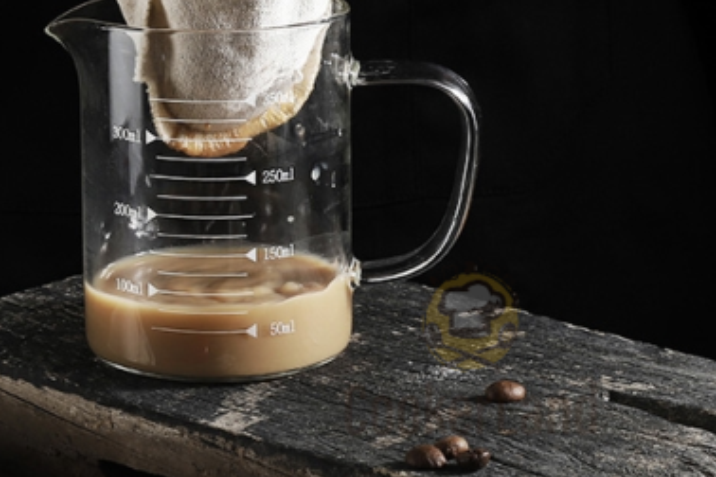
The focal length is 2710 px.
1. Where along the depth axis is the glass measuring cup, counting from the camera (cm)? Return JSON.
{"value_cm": 88.0}
